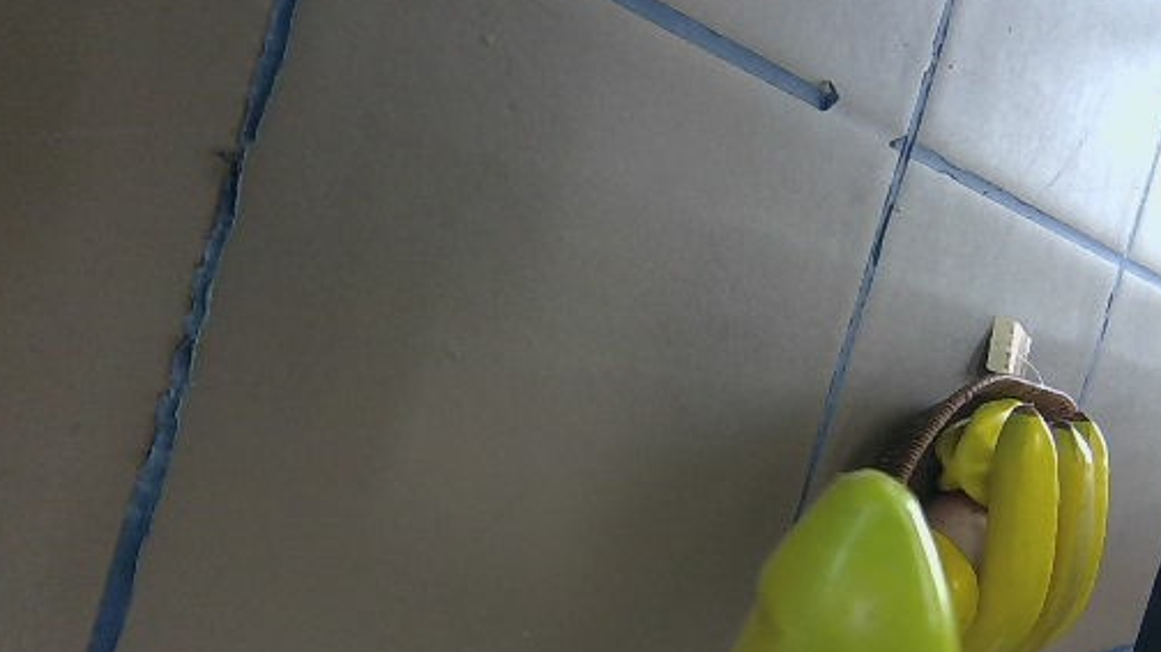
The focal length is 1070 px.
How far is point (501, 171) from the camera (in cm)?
43.0
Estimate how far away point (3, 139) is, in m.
0.301
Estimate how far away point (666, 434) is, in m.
0.544
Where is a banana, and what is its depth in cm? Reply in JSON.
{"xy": [1017, 567], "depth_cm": 66.1}
